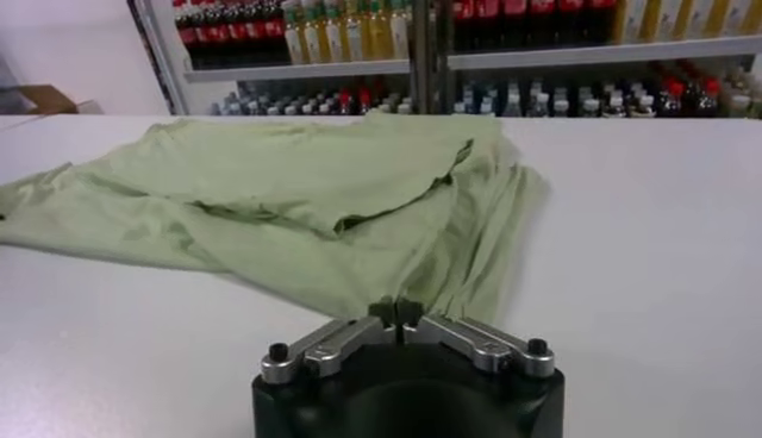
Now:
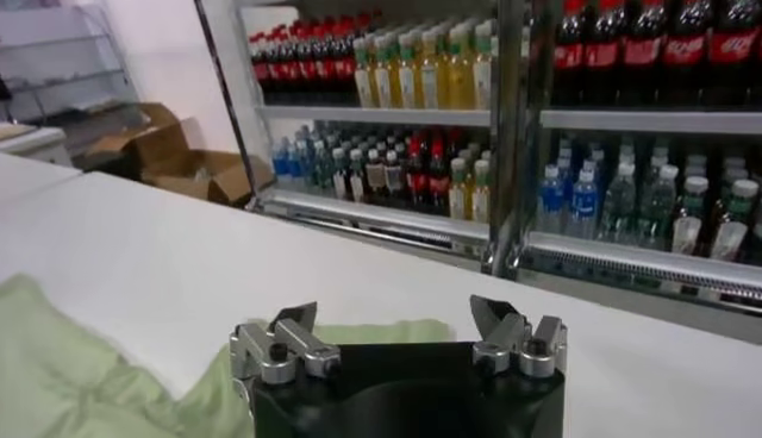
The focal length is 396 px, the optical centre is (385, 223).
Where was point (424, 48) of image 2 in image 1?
[347, 7]
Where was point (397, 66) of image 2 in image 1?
[323, 24]
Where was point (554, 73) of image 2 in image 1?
[454, 24]
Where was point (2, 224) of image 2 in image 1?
out of view
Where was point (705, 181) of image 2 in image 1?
[566, 103]
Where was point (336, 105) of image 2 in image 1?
[267, 64]
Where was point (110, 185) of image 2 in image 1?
[86, 120]
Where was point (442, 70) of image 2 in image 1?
[364, 26]
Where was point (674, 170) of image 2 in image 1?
[546, 96]
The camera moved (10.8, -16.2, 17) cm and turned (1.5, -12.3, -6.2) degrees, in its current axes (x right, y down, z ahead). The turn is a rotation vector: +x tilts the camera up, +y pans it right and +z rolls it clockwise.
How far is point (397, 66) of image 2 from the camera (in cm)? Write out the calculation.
Match in image 1: (323, 24)
Lens distortion: small
Corrected for the turn = (323, 24) rotated by (-1.5, 12.3, 6.2) degrees = (430, 37)
Disparity in x = 430 − 397 = 33 px
Pixels from centre = 430 − 385 = 45 px
Depth = (focal length × move right − pixels from centre × move ahead) / disparity = (396 × 10.8 − 45 × 17) / 33 = (4276.8 − 765) / 33 = 3511.8 / 33 = 106.4 cm
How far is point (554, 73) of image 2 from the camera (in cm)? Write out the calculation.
Match in image 1: (454, 24)
Lens distortion: small
Corrected for the turn = (454, 24) rotated by (-1.5, 12.3, 6.2) degrees = (567, 37)
Disparity in y = 37 − 73 = -36 px
Pixels from centre = 37 − 223 = -186 px
Depth = (focal length × move down − pixels from centre × move ahead) / disparity = (396 × (-16.2) − (-186) × 17) / (-36) = (-6415.2 − (-3162)) / (-36) = -3253.2 / (-36) = 90.4 cm
